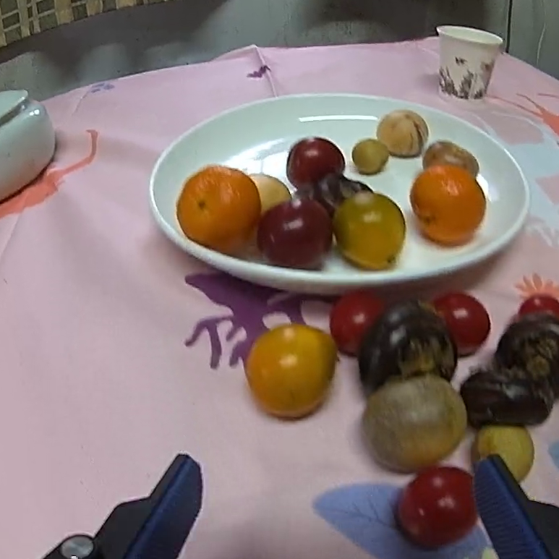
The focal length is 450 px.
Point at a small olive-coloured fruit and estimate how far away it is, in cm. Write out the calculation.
Pixel: (414, 423)
Opposite edges: (363, 435), (465, 414)
Apparent size = √((465 - 363)² + (435 - 414)²) = 104 px
Physical size ≈ 4.0 cm
Distance = focal length · physical size / apparent size = 450 · 4.0 / 104 = 17.3 cm
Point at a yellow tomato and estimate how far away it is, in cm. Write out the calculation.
Pixel: (290, 367)
Opposite edges: (274, 415), (304, 325)
Apparent size = √((304 - 274)² + (415 - 325)²) = 95 px
Physical size ≈ 3.9 cm
Distance = focal length · physical size / apparent size = 450 · 3.9 / 95 = 18.5 cm
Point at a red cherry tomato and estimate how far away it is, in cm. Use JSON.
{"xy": [434, 510], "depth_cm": 14.6}
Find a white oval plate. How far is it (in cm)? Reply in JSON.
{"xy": [249, 139], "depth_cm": 33.5}
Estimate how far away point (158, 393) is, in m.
0.200
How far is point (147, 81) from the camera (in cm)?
47.2
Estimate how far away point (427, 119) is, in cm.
34.5
